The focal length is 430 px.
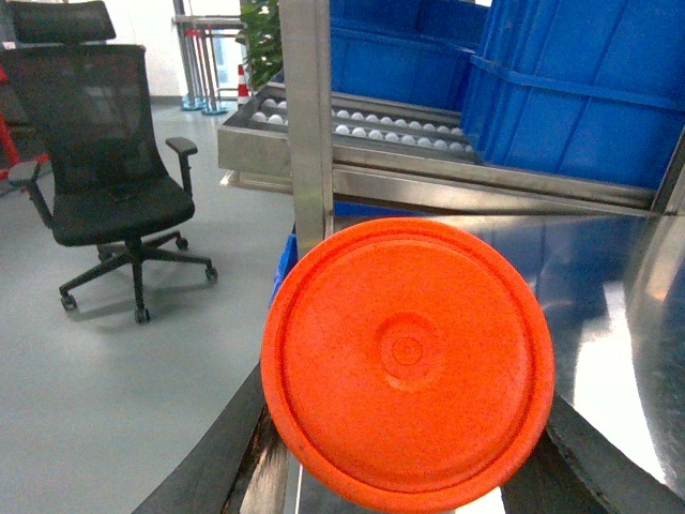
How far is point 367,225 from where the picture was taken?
0.240 ft

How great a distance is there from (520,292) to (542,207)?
752 mm

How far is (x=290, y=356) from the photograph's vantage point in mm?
68

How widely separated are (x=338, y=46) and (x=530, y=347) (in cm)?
117.6

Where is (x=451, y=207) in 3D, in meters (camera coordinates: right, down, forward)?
(0.173, -0.103, 0.746)

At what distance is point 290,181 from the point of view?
2.474ft

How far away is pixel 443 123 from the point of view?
3.684 ft

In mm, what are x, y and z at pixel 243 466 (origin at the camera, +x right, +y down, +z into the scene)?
(-16, 29, 63)

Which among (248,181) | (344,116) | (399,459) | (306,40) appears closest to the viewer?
(399,459)

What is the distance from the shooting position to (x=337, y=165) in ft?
2.359

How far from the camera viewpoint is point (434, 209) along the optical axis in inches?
29.89

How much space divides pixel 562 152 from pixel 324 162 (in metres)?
0.431

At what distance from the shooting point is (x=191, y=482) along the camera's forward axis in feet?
0.202

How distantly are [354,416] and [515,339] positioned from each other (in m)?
0.028

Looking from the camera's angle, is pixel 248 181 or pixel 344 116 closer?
pixel 248 181

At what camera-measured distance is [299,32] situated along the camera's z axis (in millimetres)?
582

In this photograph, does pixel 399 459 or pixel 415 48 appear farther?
pixel 415 48

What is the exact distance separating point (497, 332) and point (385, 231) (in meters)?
0.024

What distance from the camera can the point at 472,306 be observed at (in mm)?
69

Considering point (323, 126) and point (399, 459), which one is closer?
point (399, 459)

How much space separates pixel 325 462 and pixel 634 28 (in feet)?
2.762

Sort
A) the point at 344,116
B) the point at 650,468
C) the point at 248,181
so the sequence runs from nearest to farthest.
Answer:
the point at 650,468
the point at 248,181
the point at 344,116

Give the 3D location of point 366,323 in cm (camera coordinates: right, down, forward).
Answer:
(0.2, 0.9, 7.0)
